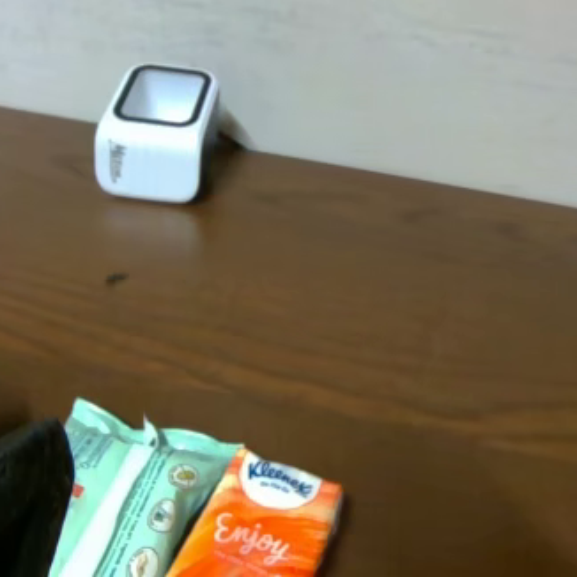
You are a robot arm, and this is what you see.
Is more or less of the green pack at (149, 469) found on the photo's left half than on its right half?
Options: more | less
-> more
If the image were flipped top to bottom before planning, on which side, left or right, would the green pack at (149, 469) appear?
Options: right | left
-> left
